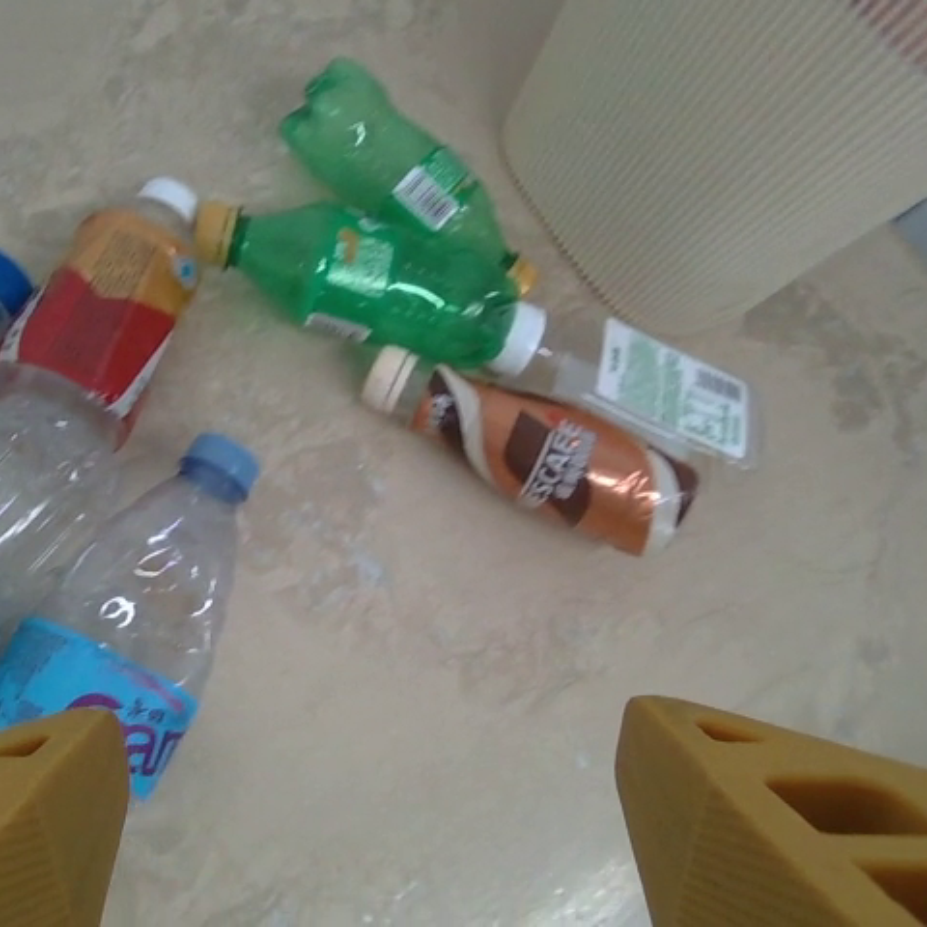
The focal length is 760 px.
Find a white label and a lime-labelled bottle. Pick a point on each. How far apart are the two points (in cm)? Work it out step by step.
White label: at (661, 385), depth ≈ 40.4 cm
Lime-labelled bottle: at (356, 279), depth ≈ 35.1 cm
Difference in the image plane ≈ 17.0 cm
Depth difference = 40.4 - 35.1 = 5.3 cm
Straight-line distance = √(difference in the image plane² + depth difference²) = √(17.0² + 5.3²) = 17.8 cm
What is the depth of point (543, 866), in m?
0.33
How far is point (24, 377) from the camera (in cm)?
28.1
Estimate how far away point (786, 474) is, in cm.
46.5
